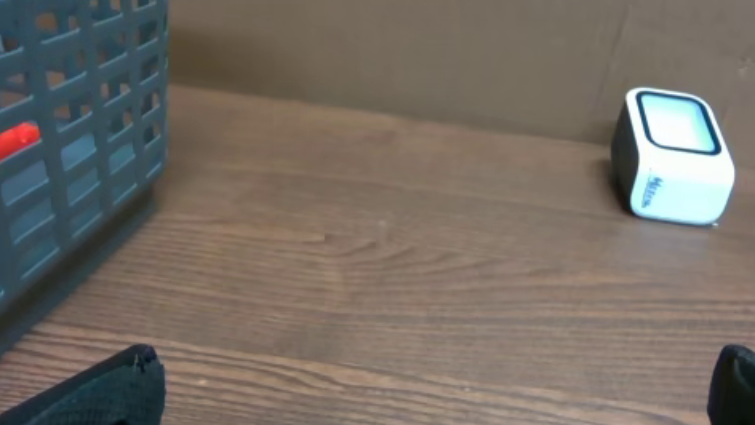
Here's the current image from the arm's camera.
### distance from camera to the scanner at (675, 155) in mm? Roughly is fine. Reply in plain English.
It's roughly 471mm from the lens.

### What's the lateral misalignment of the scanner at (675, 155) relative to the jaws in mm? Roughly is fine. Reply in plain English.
Roughly 224mm to the right.

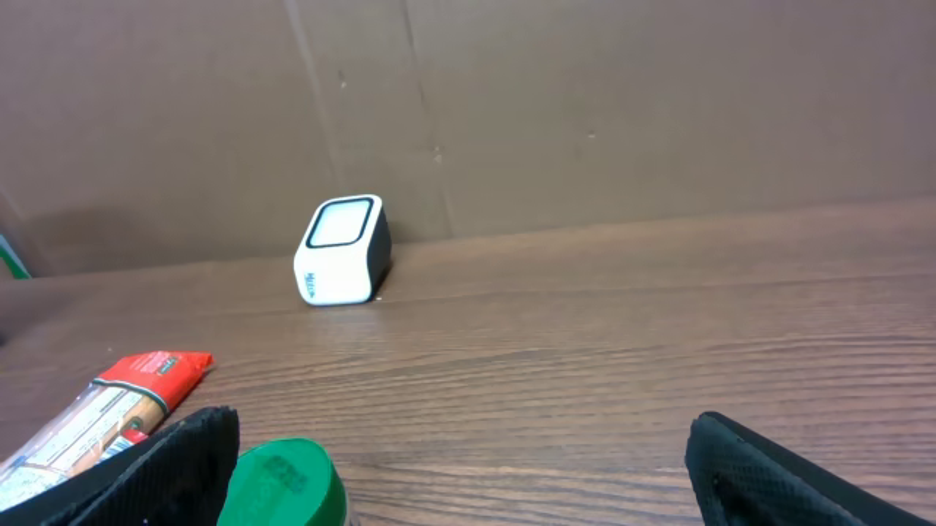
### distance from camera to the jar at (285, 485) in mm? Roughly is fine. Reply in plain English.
It's roughly 217mm from the lens.

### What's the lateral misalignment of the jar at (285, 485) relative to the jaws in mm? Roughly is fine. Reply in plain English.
Roughly 83mm to the left.

